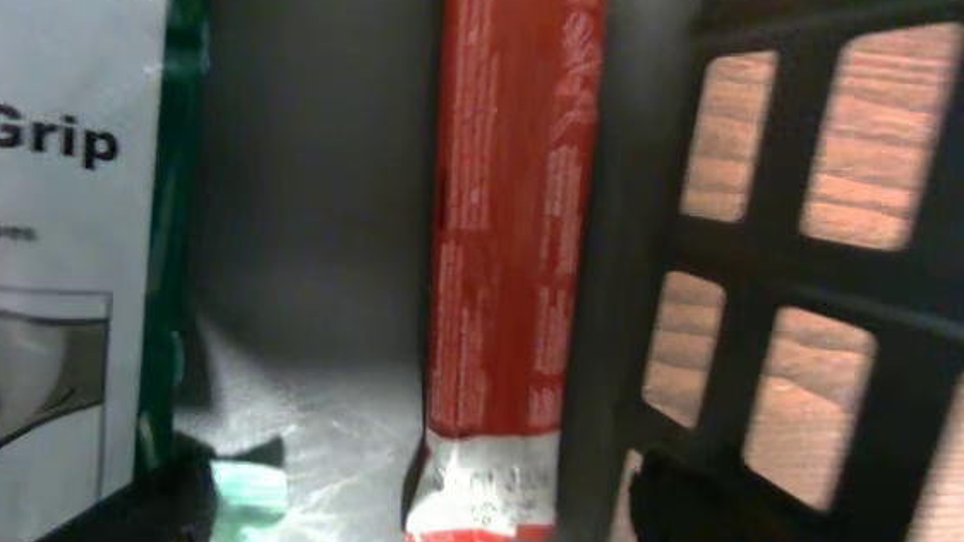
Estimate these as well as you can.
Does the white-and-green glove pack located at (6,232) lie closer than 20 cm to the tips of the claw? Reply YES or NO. YES
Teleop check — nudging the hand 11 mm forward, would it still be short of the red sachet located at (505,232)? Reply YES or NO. YES
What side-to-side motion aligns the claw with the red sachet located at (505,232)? right by 1.6 cm
